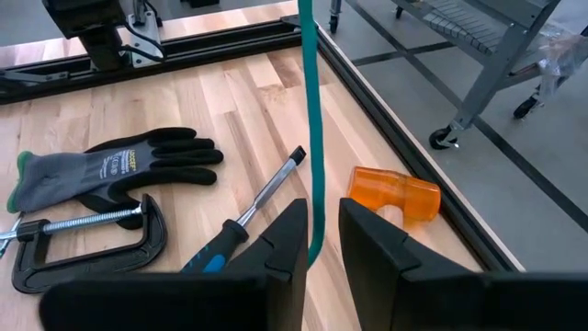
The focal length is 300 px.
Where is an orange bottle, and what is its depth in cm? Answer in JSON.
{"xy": [380, 188], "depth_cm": 33.0}
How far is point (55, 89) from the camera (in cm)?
48.5
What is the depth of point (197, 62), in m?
0.54
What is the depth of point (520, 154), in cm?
144.1
